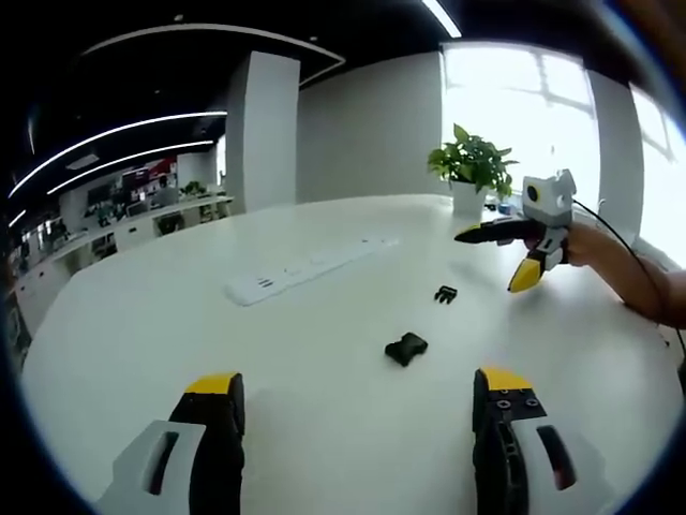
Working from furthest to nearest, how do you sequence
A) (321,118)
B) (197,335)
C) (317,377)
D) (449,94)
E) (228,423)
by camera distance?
1. (321,118)
2. (449,94)
3. (197,335)
4. (317,377)
5. (228,423)

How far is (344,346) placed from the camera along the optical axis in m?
0.164

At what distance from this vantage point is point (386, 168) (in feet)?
8.243

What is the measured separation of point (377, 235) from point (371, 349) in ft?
1.022

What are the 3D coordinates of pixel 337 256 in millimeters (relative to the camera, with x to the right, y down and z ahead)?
(-25, -19, 334)

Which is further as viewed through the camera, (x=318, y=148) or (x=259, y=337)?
(x=318, y=148)

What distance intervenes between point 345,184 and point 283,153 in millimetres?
973

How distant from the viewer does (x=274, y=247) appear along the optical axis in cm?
37.6

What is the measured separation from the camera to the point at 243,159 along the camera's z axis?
1.990 m

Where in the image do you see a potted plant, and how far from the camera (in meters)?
[470,165], 0.688 meters

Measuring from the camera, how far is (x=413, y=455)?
84 mm

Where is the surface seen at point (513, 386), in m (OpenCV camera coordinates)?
(0.070, 0.051, 0.072)

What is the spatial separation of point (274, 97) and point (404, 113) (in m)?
1.486

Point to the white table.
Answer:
[160, 343]

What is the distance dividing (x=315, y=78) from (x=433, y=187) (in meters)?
2.498

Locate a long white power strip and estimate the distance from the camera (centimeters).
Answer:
(311,268), 29.4 centimeters

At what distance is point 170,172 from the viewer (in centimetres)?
414.4

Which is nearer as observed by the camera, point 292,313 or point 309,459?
point 309,459

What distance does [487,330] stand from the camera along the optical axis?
6.84 inches

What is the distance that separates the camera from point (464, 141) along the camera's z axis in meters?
0.758
